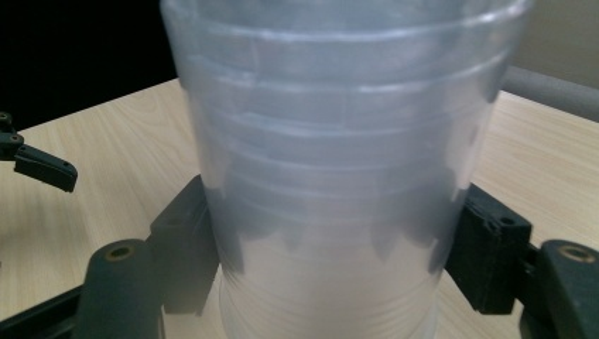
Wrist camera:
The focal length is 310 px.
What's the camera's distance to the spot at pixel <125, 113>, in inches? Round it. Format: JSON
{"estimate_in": 15}
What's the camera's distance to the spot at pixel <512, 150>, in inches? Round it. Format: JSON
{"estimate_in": 11}
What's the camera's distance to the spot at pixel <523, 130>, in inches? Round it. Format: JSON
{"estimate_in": 12}
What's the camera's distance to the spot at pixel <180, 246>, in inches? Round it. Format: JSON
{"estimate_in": 3}
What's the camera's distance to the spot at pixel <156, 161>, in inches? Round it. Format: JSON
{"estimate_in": 12}
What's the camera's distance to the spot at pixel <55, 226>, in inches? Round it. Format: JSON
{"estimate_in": 10}
